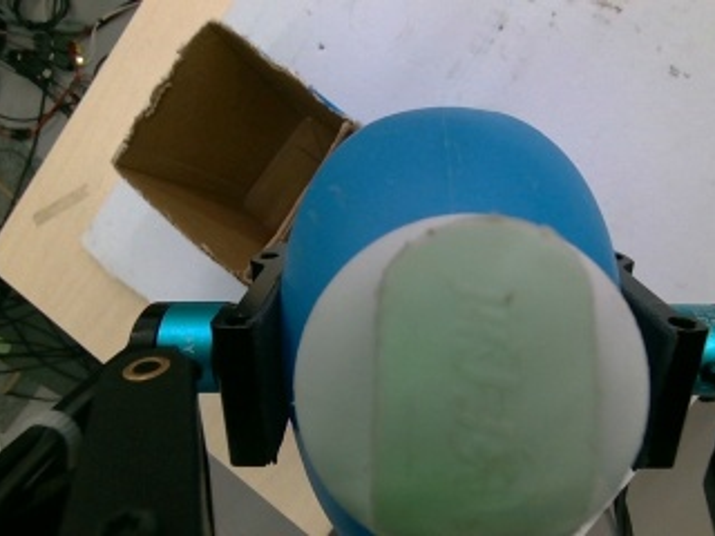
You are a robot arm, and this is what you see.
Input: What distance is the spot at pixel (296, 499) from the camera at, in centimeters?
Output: About 40.2 centimeters.
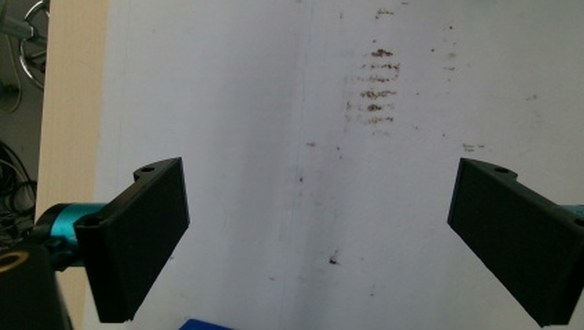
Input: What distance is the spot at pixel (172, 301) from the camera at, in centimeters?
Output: About 28.9 centimeters.
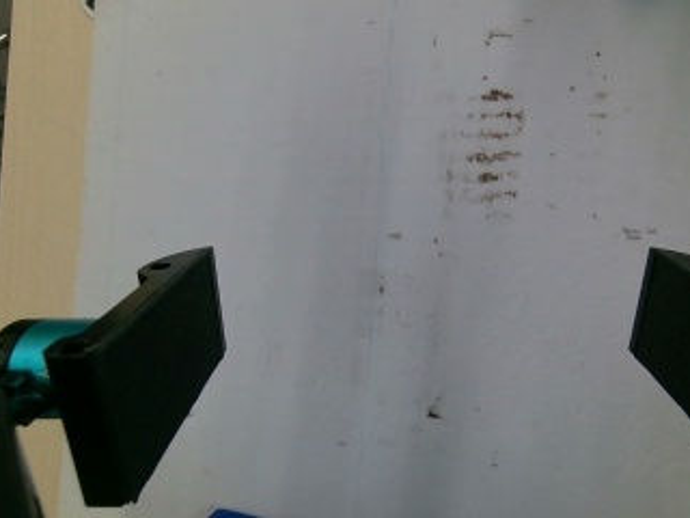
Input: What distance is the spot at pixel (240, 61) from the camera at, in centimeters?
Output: About 29.3 centimeters.
